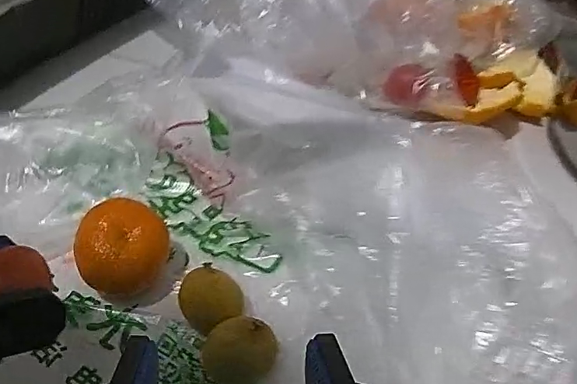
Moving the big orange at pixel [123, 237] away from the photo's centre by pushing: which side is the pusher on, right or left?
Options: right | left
right

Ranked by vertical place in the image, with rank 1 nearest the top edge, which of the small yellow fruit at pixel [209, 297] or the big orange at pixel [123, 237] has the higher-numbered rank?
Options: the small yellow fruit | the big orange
the small yellow fruit

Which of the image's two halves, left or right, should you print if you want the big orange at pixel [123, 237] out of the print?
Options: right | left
right

